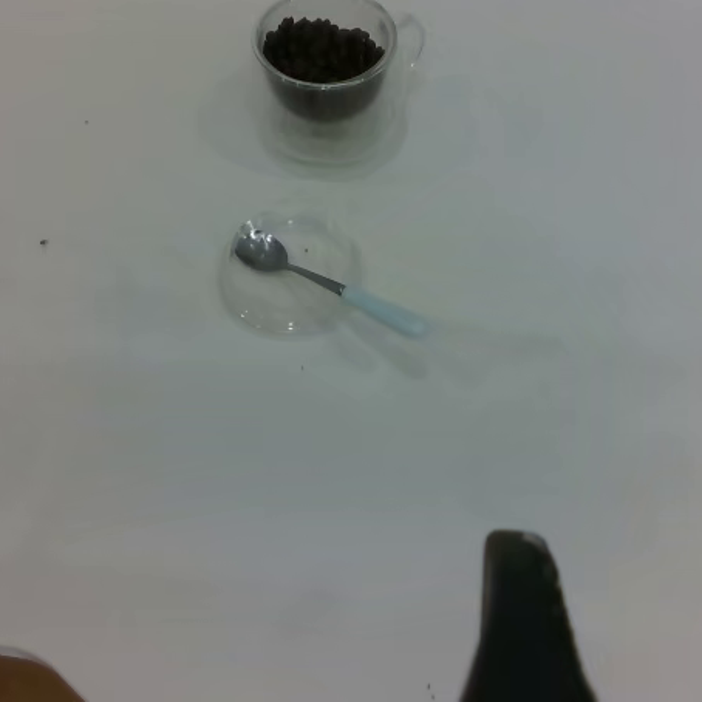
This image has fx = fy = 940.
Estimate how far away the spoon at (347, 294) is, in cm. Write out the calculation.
Actual size ≈ 13.0 cm
Endpoints: (237, 239), (425, 333)
Size in pixels = √((425 − 237)² + (333 − 239)²) = 210 px
Distance from the camera = focal length × actual size ÷ size in pixels = 940 × 13.0 ÷ 210 = 58.2 cm
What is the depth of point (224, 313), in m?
0.553
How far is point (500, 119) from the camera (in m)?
0.635
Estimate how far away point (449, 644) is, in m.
0.453
